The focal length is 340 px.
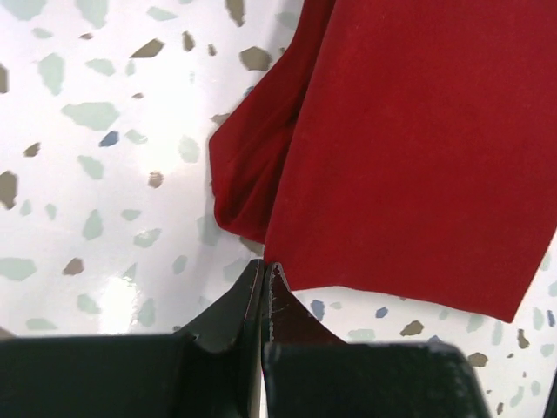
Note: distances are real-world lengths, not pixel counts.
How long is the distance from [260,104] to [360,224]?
93 millimetres

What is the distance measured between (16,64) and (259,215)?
147 millimetres

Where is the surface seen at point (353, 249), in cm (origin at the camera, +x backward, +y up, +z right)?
(-21.1, -2.3, 4.3)

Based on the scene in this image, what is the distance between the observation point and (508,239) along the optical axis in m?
0.233

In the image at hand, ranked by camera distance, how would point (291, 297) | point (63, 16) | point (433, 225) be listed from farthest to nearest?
point (433, 225), point (63, 16), point (291, 297)

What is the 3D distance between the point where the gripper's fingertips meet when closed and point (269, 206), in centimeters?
6.0

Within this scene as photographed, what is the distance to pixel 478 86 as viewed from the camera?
0.680 feet

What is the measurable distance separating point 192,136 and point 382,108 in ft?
0.364

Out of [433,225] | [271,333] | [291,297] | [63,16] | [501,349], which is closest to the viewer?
[271,333]

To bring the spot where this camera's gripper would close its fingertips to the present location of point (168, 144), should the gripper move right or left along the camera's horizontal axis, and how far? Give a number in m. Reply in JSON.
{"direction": "left", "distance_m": 0.058}

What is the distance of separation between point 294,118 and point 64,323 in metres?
0.175

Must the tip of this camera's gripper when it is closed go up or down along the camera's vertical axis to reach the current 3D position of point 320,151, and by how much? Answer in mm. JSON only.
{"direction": "up", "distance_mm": 56}

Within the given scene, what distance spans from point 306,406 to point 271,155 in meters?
0.177

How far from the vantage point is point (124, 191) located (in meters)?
0.190

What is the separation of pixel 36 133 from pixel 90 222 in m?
0.053

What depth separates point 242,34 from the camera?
20.0 centimetres

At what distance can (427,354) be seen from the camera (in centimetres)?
3.3

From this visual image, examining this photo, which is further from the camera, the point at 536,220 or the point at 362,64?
the point at 536,220

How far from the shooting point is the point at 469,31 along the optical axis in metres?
0.200

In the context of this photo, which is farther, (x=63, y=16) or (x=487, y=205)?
(x=487, y=205)

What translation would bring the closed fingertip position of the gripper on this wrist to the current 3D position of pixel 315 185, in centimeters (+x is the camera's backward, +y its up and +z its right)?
(-3.7, 3.8, 2.5)

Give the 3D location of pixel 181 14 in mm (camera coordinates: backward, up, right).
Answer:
(-190, 111, -58)

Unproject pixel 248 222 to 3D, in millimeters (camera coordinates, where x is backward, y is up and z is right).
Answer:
(-201, -6, -21)

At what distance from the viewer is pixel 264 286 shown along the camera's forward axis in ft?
0.365

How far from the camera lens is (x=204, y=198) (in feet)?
0.663

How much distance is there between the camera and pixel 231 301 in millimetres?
97

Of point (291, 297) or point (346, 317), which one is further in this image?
point (346, 317)
